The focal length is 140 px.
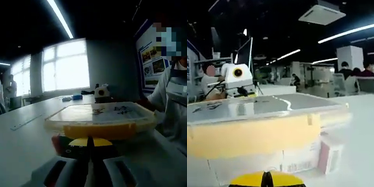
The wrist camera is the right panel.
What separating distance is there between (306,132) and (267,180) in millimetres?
56

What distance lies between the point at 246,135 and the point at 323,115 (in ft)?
0.245

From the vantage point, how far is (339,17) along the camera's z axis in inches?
125.49

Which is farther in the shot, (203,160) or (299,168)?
(299,168)

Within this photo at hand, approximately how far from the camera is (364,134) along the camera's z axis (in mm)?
265

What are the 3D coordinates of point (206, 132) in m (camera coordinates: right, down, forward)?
(-0.063, 0.033, 0.102)

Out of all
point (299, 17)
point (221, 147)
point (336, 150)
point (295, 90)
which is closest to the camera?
point (221, 147)

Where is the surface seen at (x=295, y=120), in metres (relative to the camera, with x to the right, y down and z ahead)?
(0.014, 0.024, 0.121)

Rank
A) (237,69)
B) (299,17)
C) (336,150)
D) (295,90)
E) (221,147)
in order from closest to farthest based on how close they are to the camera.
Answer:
(221,147)
(336,150)
(237,69)
(295,90)
(299,17)

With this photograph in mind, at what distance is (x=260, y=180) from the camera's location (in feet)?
0.275

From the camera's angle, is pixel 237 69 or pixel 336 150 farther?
pixel 237 69

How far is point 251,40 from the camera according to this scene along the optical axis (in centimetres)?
78.7

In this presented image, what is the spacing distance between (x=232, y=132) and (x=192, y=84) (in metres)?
4.812

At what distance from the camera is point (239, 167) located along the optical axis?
0.433 ft

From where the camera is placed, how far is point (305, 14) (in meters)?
3.126

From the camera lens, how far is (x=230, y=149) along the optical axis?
0.109m

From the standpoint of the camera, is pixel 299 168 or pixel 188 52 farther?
pixel 188 52

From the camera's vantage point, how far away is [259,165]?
140 millimetres

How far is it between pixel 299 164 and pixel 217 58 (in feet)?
17.061

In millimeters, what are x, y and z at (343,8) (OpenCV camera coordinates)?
(1718, -2304, 2871)

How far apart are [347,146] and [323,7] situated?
11.351 feet

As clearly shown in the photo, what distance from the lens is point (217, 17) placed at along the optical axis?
934 millimetres

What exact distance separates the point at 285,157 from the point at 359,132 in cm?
22.2
